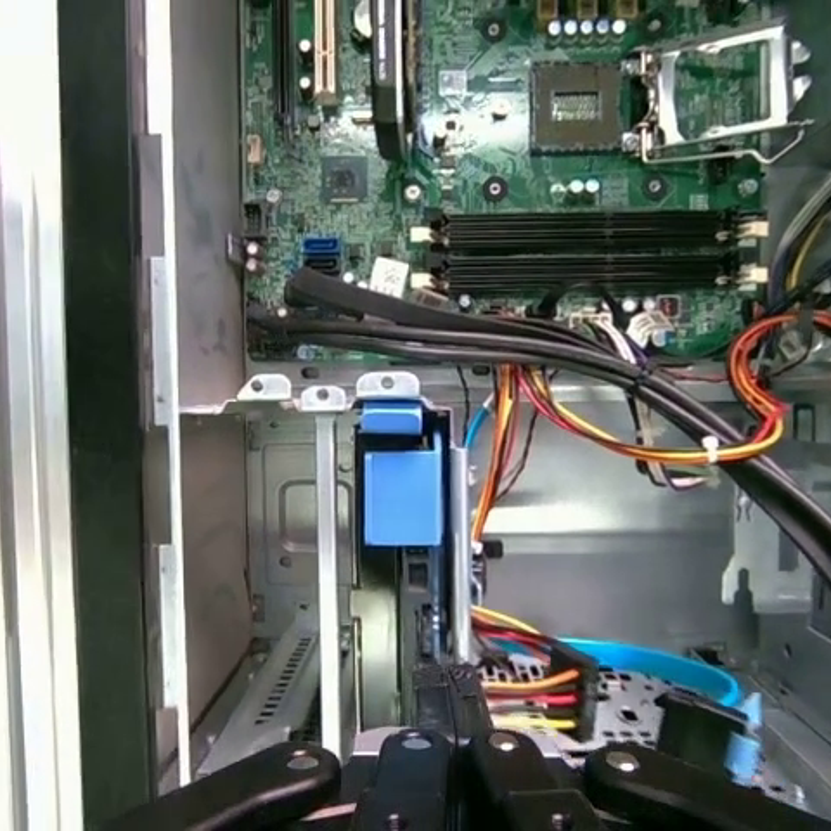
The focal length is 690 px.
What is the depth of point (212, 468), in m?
0.291
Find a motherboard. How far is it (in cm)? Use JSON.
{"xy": [442, 160], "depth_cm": 32.4}
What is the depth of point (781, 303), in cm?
30.6
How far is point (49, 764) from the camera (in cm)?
35.9
